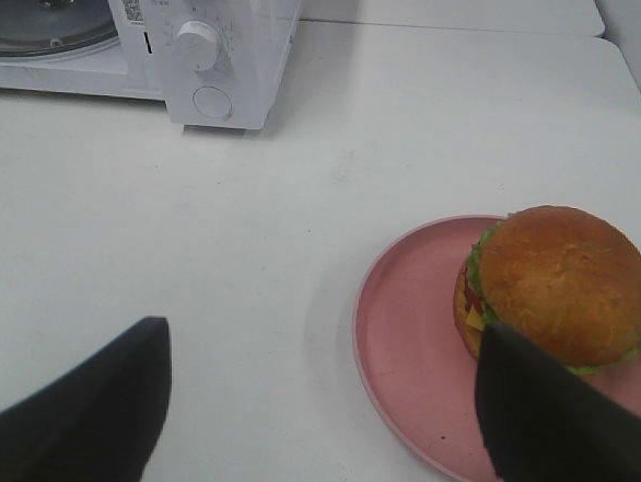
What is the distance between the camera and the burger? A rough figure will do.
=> 29 centimetres
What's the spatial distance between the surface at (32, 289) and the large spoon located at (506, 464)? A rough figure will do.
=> not in this picture
